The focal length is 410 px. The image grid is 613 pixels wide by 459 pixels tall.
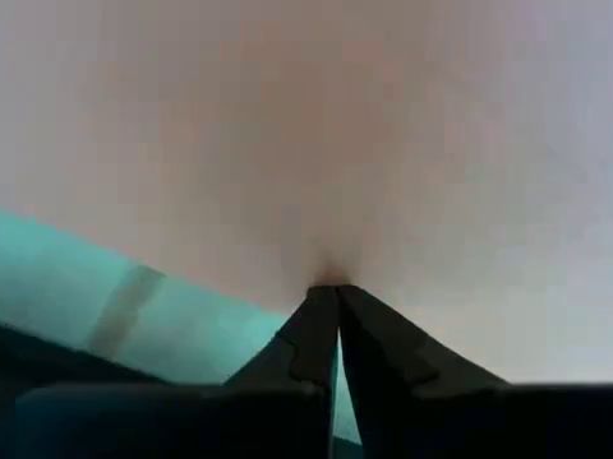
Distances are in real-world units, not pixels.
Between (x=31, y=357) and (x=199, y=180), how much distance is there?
77 mm

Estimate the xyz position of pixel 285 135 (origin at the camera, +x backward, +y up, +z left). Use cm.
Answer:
(-7.9, 1.8, 0.4)

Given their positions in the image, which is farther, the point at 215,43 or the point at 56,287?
the point at 56,287

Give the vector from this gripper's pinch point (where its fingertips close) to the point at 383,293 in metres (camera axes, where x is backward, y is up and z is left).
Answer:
(0.005, 0.004, -0.010)

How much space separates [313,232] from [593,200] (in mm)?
61

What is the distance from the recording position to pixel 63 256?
0.10 meters

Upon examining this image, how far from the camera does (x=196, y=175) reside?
0.275 feet

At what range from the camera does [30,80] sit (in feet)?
0.24

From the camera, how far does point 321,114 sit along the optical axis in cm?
7.7

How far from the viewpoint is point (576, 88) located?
0.250ft

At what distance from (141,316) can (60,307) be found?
2.0 cm

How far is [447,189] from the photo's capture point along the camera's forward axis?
3.39 inches

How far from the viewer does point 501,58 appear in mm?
74

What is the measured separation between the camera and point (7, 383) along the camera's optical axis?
0.11m

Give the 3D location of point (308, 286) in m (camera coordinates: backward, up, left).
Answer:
(-0.103, -0.014, 0.000)

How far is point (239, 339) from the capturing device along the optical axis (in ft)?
0.37

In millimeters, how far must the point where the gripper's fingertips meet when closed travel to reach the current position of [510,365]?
56

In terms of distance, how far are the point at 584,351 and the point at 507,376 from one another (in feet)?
0.07

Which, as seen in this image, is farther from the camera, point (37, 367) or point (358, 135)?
point (37, 367)

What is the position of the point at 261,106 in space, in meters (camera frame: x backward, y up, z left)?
(-0.076, 0.023, 0.008)

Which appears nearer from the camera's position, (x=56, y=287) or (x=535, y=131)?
(x=535, y=131)

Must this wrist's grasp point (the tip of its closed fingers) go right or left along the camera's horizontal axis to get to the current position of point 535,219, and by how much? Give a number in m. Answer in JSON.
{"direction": "right", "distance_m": 0.041}
